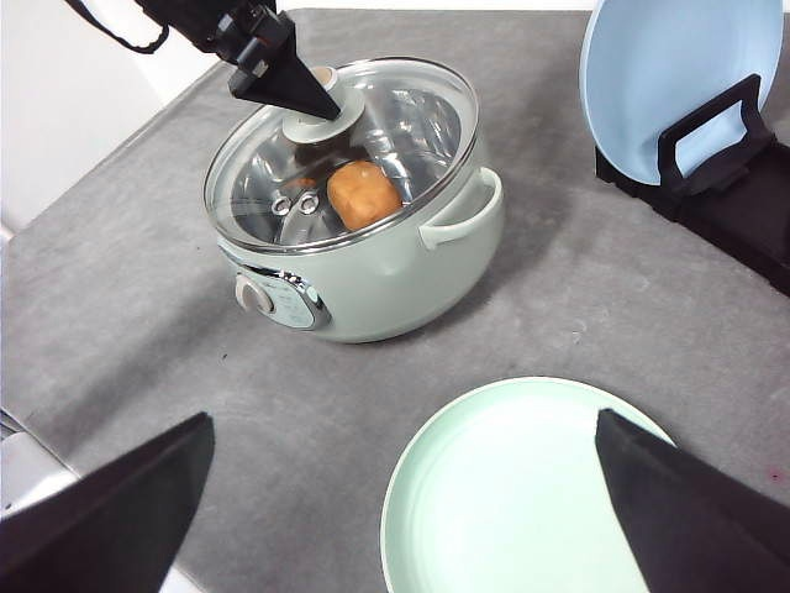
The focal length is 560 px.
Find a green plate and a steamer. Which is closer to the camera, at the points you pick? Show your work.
Green plate: at (519, 493), depth ≈ 37.8 cm
Steamer: at (396, 283), depth ≈ 42.1 cm
Comparison: 37.8 < 42.1
Answer: green plate
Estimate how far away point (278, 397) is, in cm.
49.3
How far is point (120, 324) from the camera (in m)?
0.613
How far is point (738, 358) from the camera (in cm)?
40.0
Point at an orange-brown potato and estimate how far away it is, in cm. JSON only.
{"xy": [363, 193], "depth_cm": 48.1}
